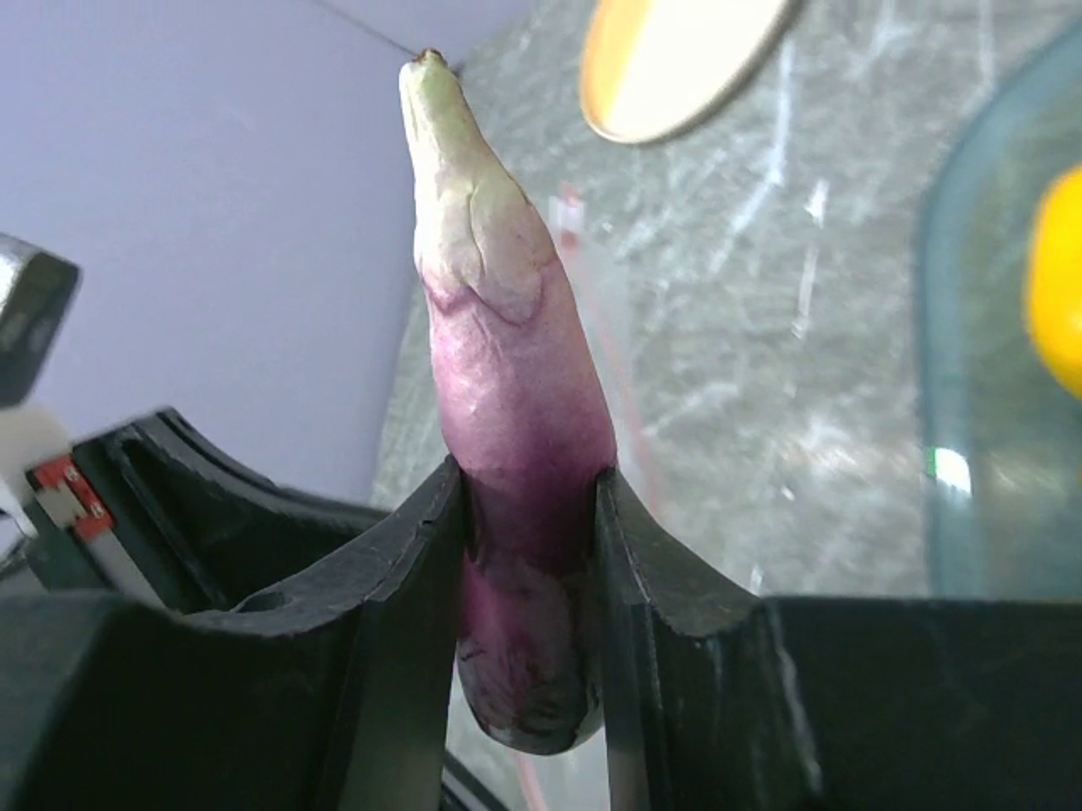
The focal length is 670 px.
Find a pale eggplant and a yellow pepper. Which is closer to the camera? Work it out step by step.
Pale eggplant: pixel (524, 413), depth ≈ 12.7 cm
Yellow pepper: pixel (1054, 279), depth ≈ 21.9 cm
Depths: 12.7 < 21.9
Closer: pale eggplant
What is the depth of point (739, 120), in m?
0.425
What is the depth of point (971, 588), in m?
0.272
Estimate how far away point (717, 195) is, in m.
0.427
